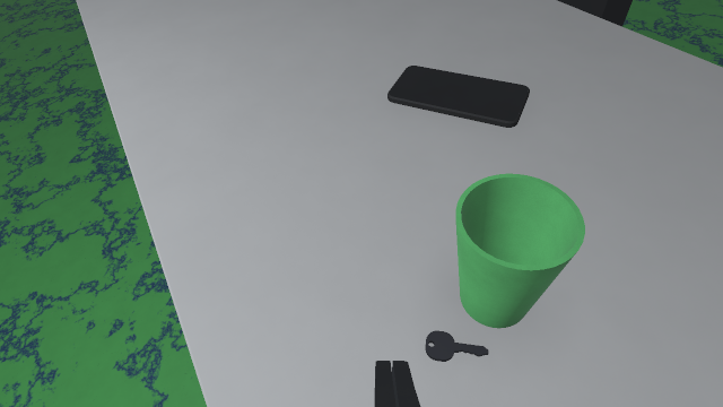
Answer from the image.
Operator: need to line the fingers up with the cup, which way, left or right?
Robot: right
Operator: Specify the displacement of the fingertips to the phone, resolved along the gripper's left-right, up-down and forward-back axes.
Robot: right by 9.6 cm, then up by 7.4 cm, then forward by 34.8 cm
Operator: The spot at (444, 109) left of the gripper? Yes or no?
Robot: no
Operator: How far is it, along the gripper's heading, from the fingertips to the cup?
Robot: approx. 15.6 cm
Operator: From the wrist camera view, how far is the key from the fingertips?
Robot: approx. 16.3 cm
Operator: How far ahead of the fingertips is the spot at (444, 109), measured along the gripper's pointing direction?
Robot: approx. 33.4 cm
